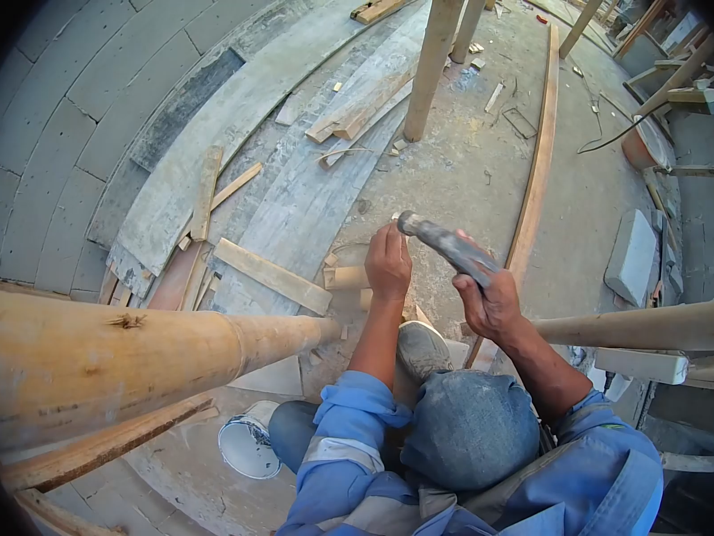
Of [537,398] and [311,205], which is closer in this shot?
[537,398]

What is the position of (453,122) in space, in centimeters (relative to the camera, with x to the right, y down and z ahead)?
(34.0, -52.6, 84.2)

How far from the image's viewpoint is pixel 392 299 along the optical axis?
0.47m

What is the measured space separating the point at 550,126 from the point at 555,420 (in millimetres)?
1052

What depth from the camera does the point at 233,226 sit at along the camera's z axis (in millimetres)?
752

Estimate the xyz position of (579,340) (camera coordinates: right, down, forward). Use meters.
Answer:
(0.425, 0.137, 0.383)

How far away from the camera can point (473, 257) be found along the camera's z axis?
222 mm

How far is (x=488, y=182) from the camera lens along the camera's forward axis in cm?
80.6

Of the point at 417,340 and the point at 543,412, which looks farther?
the point at 417,340

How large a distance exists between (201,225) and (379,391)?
69.9 centimetres

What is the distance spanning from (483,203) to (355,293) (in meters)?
0.49

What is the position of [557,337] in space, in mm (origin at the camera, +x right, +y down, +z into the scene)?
(442, 154, 472)

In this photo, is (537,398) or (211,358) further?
(537,398)

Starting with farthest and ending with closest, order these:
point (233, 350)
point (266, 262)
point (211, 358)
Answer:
point (266, 262) > point (233, 350) > point (211, 358)

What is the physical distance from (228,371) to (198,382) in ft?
0.13

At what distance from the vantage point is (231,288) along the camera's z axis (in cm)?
72.3

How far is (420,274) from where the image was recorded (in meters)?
0.77

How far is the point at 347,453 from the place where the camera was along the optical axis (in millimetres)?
293

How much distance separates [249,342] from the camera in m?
0.22

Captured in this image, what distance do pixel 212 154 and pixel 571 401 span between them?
1.02 meters

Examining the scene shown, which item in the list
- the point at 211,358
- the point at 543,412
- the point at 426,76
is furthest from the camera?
the point at 426,76

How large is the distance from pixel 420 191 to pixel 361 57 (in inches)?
24.66

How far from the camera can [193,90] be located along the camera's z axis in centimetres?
71.9
